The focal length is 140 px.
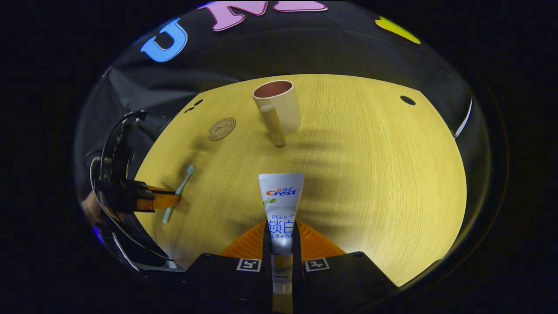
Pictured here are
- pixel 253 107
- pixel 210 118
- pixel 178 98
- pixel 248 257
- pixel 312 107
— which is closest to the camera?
pixel 248 257

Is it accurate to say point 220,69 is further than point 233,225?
Yes

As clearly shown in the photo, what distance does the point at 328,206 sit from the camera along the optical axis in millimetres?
183

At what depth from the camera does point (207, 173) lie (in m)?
0.278

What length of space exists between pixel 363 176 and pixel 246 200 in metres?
0.195

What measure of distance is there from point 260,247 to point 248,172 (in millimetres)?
178

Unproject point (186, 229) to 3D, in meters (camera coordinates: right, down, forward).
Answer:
(-0.195, 0.162, 0.213)

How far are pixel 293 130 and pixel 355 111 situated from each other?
158 millimetres

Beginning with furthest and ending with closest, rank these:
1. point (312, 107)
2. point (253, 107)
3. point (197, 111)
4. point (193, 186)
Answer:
point (197, 111) > point (253, 107) > point (312, 107) > point (193, 186)

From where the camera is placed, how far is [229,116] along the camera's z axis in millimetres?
384

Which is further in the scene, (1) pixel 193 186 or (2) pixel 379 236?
(1) pixel 193 186

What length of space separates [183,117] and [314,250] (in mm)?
729

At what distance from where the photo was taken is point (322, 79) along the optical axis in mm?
392

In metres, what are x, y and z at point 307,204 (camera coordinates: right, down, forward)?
(0.040, 0.072, 0.194)

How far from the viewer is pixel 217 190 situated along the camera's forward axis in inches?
9.75

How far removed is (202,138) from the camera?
1.194 ft

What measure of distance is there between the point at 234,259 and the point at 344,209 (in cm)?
16.4

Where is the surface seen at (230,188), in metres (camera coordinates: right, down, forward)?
(-0.091, 0.058, 0.243)

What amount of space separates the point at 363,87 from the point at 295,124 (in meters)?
0.299

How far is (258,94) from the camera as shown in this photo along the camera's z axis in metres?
0.242

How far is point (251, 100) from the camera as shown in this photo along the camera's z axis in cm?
40.7

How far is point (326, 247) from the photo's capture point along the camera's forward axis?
84 mm
